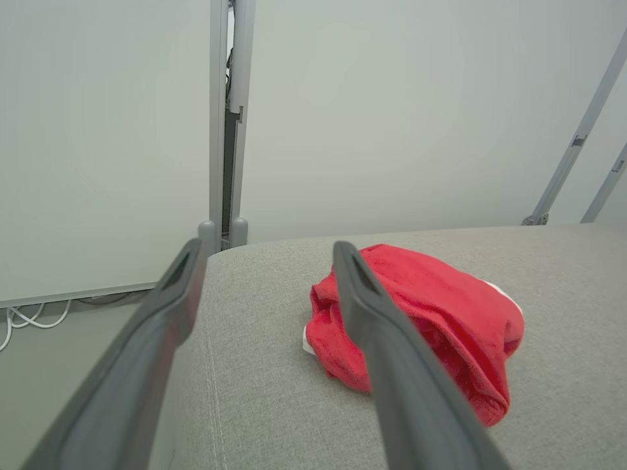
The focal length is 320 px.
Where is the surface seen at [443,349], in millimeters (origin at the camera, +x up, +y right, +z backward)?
(-85, 96, -249)

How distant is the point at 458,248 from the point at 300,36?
476mm

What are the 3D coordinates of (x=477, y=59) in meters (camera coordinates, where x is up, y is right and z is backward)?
(0.413, 0.384, -0.782)

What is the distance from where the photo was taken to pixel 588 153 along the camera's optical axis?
40.85 inches

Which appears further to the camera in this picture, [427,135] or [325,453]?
[427,135]

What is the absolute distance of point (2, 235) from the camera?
538 mm

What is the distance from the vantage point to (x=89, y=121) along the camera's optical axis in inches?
20.34

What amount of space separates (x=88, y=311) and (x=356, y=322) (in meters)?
0.87

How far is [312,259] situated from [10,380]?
65.0 centimetres

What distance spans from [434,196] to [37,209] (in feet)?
3.24

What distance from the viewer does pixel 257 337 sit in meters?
0.32

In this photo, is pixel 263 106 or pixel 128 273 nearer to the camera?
pixel 263 106

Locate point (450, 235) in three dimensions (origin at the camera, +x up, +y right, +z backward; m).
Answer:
(-0.002, 0.235, -0.586)

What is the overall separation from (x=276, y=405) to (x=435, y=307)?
148 millimetres

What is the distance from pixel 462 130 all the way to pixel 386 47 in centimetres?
33.4

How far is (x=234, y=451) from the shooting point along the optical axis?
23.4 centimetres

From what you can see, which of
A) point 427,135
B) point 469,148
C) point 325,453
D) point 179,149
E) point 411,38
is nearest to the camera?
point 325,453

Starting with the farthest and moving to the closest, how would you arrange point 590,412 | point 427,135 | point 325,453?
point 427,135, point 590,412, point 325,453

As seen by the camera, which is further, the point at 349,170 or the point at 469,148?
the point at 469,148

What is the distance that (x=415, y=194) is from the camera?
0.95m

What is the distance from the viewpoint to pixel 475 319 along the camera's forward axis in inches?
9.63

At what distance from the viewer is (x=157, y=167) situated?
609 millimetres

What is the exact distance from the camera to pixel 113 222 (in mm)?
626
